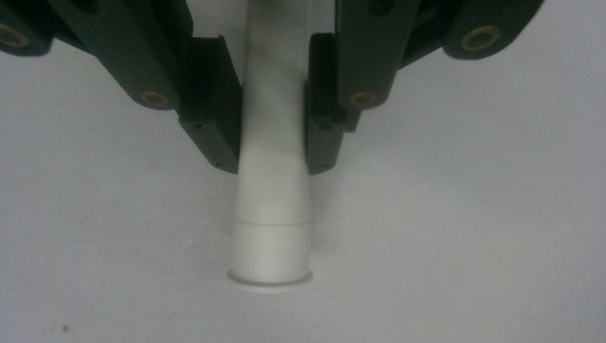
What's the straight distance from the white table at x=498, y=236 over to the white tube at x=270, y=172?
97mm
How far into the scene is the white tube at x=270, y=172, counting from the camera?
76mm
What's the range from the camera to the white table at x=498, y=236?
119mm
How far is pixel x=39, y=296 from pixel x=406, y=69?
169mm
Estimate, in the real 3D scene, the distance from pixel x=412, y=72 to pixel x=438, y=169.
39mm
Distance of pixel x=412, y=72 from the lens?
119mm
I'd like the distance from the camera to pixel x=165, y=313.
121mm
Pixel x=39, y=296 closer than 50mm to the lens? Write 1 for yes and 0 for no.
0
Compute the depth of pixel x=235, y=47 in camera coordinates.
116mm
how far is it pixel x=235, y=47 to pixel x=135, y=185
65mm
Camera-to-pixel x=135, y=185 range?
121mm
